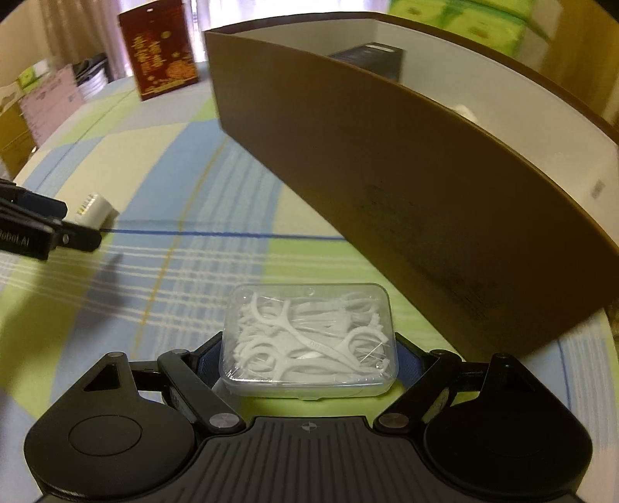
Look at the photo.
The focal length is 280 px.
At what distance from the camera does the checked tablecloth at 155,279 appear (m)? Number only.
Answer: 0.179
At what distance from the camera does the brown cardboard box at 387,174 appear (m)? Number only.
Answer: 0.126
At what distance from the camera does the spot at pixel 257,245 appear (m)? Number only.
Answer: 0.194
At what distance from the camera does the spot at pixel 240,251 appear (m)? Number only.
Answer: 0.191
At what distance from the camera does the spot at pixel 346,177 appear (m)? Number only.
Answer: 0.155
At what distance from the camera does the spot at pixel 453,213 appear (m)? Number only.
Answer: 0.106
